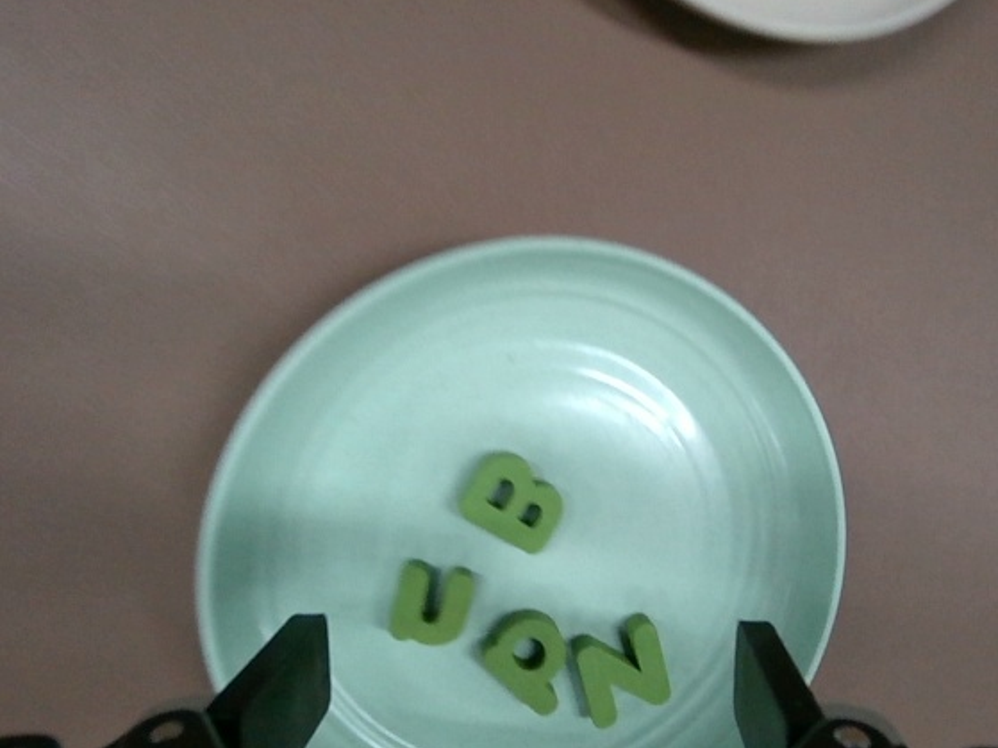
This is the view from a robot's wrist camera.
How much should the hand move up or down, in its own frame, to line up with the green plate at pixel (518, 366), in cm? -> Shift 6.5 cm up.
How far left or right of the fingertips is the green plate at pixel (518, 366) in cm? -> Estimate: 0.8 cm left.
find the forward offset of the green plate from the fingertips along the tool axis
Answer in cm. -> 6.2 cm more.
